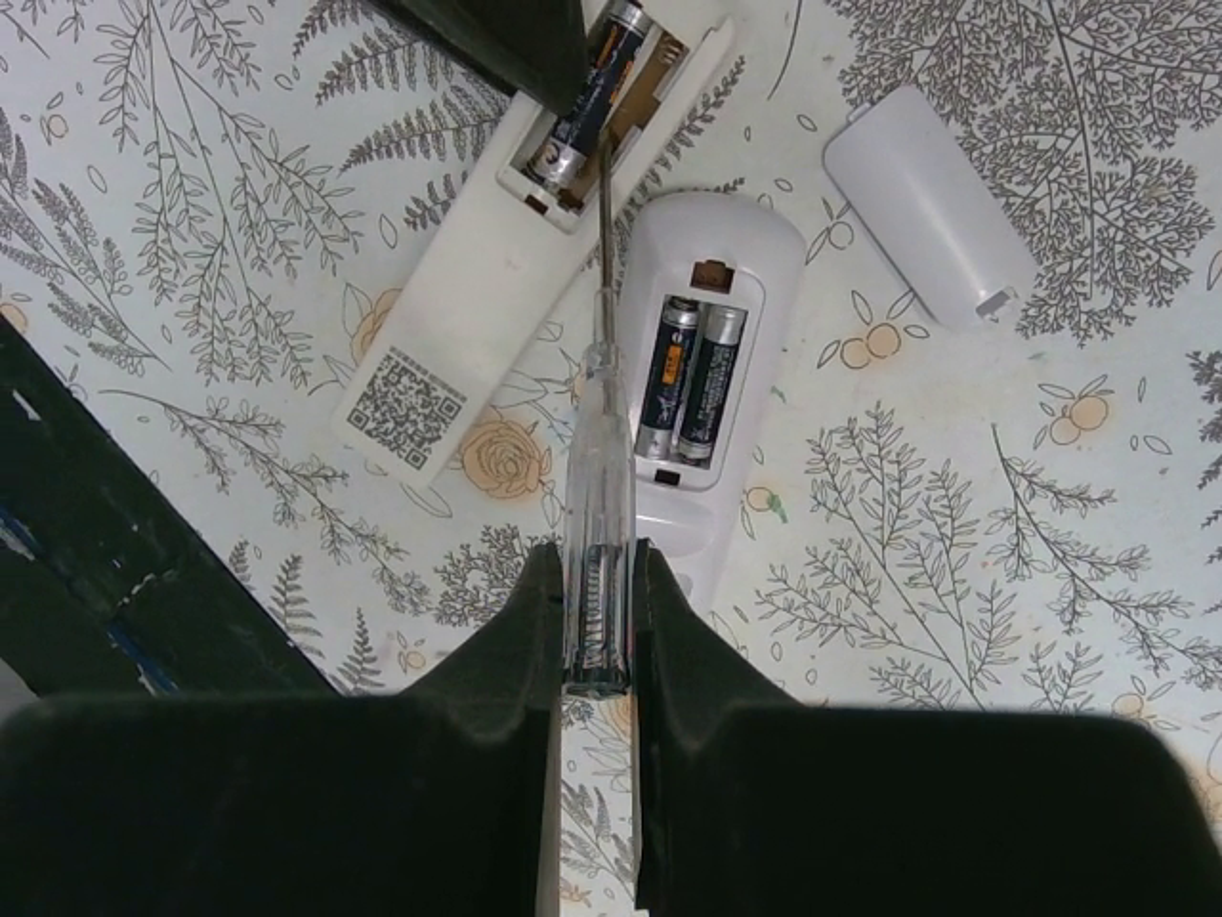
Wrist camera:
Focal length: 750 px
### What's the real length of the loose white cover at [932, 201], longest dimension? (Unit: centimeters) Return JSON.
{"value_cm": 6.1}

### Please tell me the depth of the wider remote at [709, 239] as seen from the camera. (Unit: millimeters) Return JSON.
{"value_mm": 185}

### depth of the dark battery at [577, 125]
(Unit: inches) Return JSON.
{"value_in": 7.0}

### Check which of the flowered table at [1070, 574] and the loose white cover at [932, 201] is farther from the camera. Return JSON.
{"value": "flowered table"}

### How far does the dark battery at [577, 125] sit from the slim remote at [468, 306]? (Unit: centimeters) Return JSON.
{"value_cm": 5.3}

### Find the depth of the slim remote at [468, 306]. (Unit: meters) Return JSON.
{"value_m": 0.198}

